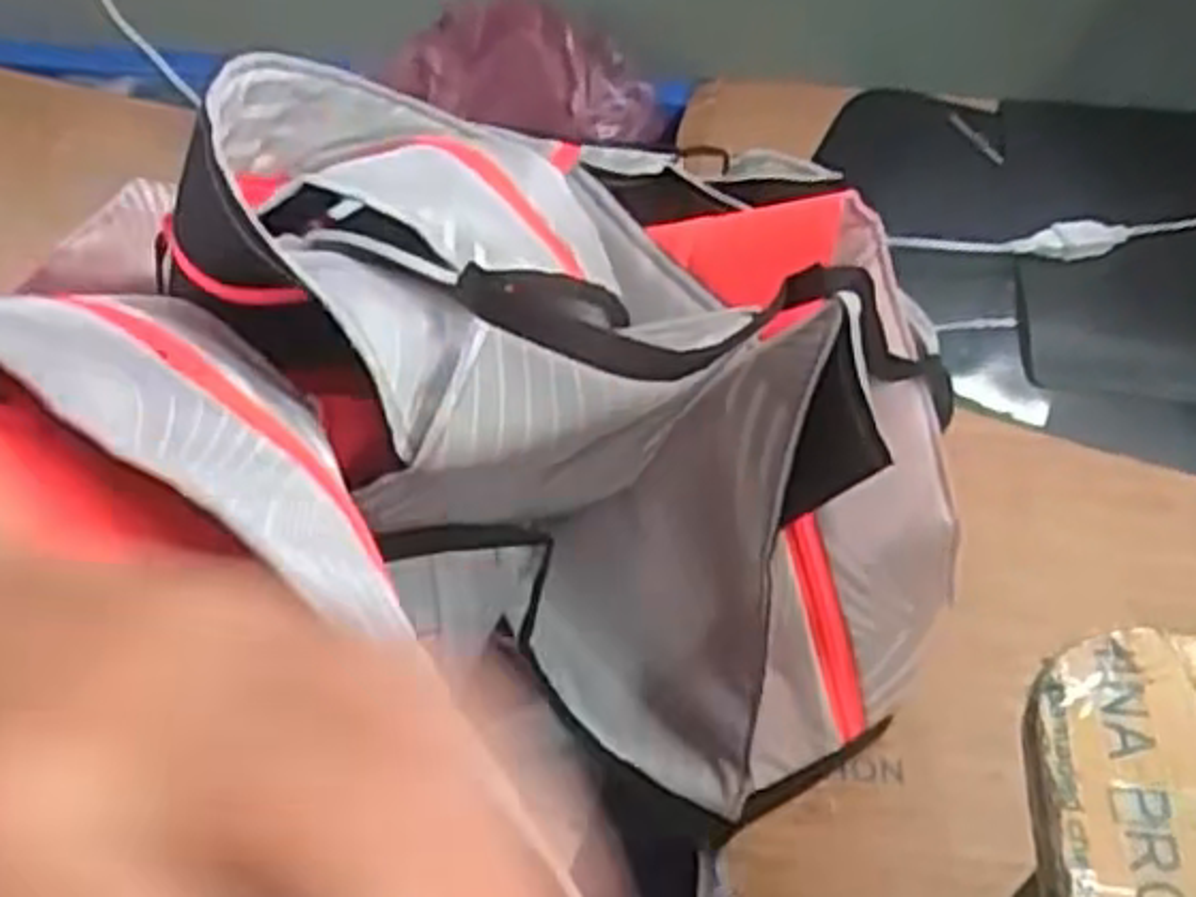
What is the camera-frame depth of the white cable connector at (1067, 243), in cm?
84.5
